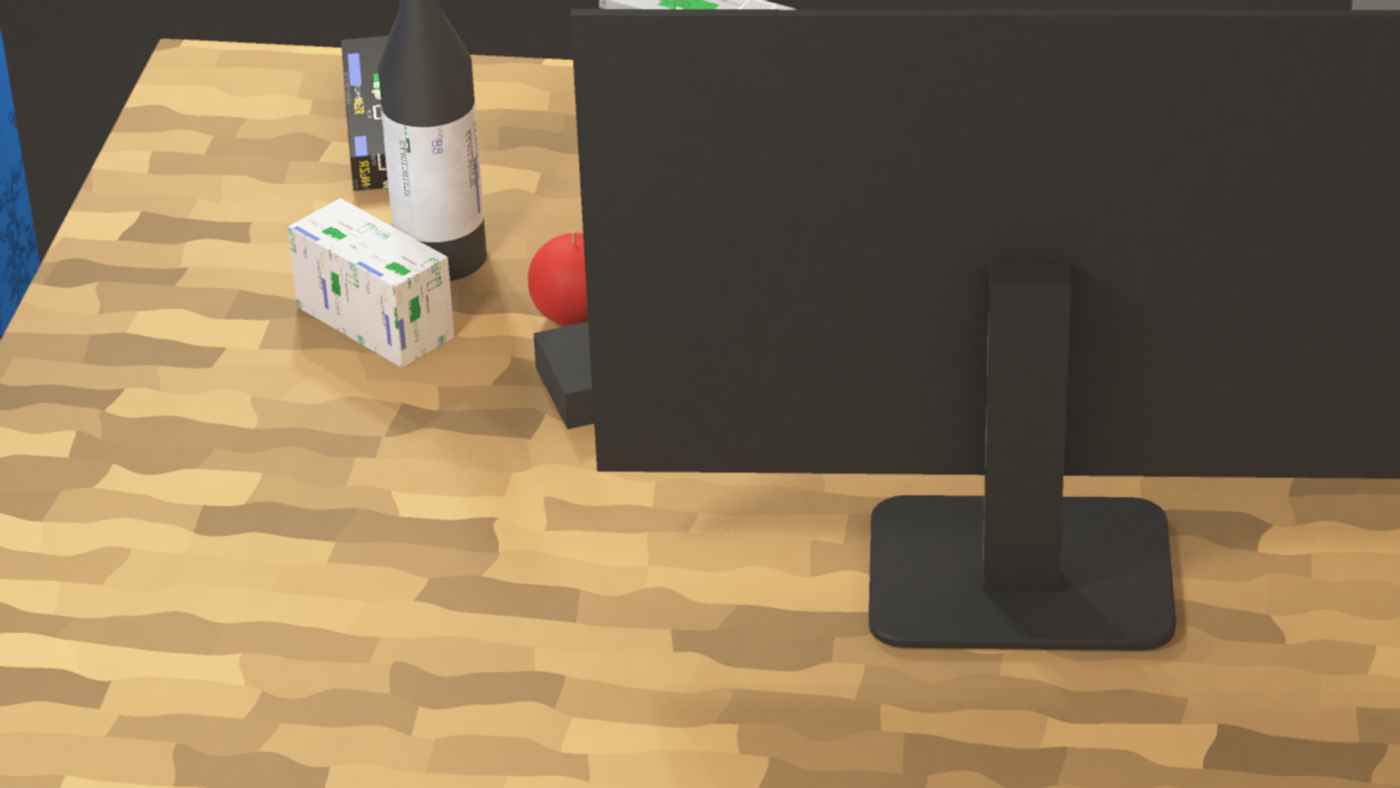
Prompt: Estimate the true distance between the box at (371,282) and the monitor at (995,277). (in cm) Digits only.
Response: 60

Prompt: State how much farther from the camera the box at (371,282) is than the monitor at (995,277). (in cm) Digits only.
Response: 39

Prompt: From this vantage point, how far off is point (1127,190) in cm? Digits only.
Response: 242

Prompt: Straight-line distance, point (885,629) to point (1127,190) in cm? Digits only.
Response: 37

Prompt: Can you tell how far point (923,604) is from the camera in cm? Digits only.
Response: 259

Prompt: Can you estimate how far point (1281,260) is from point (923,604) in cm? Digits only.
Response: 37

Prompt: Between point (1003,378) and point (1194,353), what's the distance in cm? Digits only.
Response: 14

